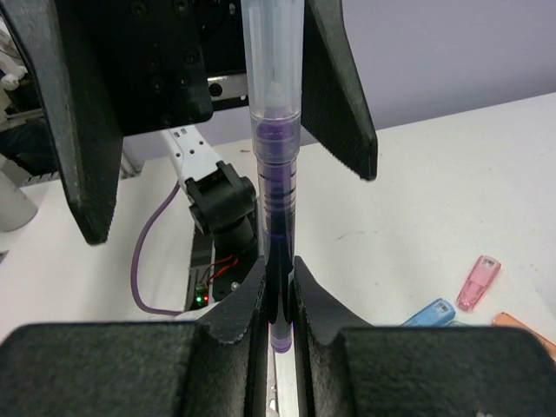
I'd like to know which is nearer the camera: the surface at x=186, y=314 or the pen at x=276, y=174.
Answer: The pen at x=276, y=174
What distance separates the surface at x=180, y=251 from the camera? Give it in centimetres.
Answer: 57.0 cm
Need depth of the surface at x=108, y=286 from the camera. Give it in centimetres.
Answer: 54.7 cm
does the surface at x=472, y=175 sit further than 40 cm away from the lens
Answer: Yes
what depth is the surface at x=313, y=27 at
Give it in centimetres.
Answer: 9.8 cm
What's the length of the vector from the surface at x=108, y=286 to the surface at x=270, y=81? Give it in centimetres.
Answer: 57.2 cm
